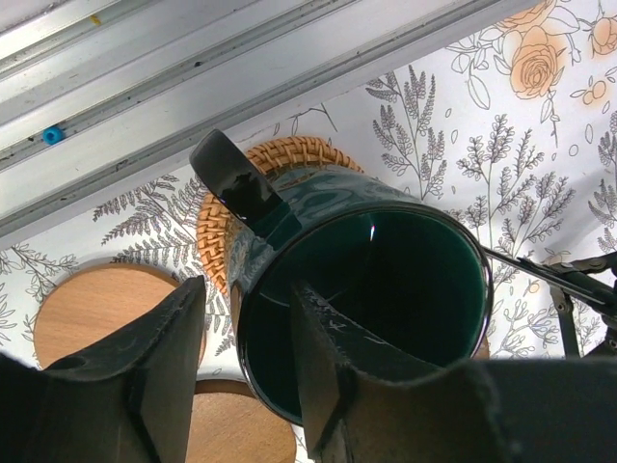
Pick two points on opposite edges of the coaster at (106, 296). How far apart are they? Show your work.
True size ≈ 7.3 cm
Edges: (34, 337), (155, 268)
Apparent size = √((155 − 34)² + (337 − 268)²) = 139 px
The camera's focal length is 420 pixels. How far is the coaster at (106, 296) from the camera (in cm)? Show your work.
Distance from the camera = focal length × true size ÷ apparent size = 420 × 7.3 ÷ 139 = 22.1 cm
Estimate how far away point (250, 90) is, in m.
0.198
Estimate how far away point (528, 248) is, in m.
0.248
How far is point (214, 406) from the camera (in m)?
0.242
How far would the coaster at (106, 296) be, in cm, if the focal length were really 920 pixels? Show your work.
Distance from the camera = focal length × true size ÷ apparent size = 920 × 7.3 ÷ 139 = 48.3 cm
